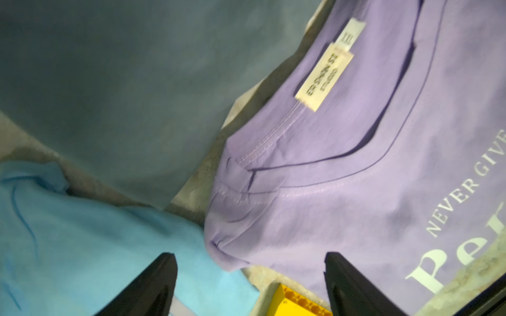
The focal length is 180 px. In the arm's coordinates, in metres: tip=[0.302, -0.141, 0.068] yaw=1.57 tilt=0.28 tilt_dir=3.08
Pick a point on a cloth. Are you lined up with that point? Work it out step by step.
Cloth: pixel (78, 247)
Going straight down, the gripper lands at: (249, 221)
Error right in the picture: about -0.124 m
Error up in the picture: about -0.015 m
Picture right, in the arm's axes = (cos(yaw), sin(yaw)) = (cos(1.57), sin(1.57)) = (0.001, 1.000)
Picture up, in the arm's axes = (-sin(yaw), cos(yaw)) = (-1.000, 0.001)
Move = error right * picture right + error up * picture up = -0.124 * (0.001, 1.000) + (-0.015) * (-1.000, 0.001) = (0.015, -0.124) m
Goal = tip + move = (0.302, -0.141) + (0.015, -0.124) = (0.317, -0.265) m
Distance to move = sqrt(0.015^2 + (-0.124)^2) = 0.125 m
Lined up (within 0.02 m)? 0.125 >= 0.02, so no
